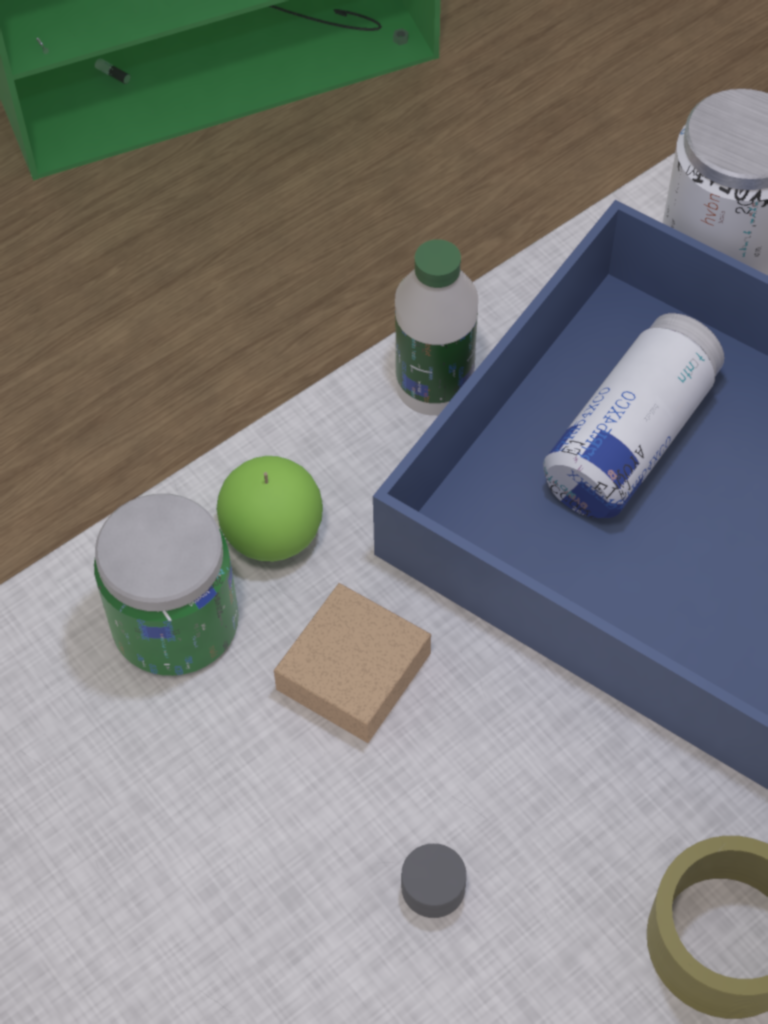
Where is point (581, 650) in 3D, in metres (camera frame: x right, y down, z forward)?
(0.124, 0.087, 1.130)

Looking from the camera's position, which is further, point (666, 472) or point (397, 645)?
point (666, 472)

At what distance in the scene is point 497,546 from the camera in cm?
120.8

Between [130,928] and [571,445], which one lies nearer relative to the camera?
[130,928]

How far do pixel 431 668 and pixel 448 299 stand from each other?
241 millimetres

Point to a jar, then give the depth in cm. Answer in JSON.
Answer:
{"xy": [166, 584], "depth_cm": 108.4}

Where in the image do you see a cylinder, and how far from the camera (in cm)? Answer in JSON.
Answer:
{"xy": [433, 880], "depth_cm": 106.6}

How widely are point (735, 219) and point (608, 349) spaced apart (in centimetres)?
13.1

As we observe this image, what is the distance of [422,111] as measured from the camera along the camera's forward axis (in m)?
2.358

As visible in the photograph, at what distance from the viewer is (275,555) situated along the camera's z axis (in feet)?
3.853

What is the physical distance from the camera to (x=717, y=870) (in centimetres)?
107.6

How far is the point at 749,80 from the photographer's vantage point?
2381mm

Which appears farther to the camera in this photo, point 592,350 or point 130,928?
point 592,350

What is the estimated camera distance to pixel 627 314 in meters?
1.309

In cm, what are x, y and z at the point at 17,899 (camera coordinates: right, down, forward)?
(-22.1, 23.4, 108.6)

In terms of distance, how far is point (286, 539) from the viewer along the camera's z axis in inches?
45.85

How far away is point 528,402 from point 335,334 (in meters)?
0.924

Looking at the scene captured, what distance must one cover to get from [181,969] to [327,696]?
18.6 cm

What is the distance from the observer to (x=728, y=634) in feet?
3.843
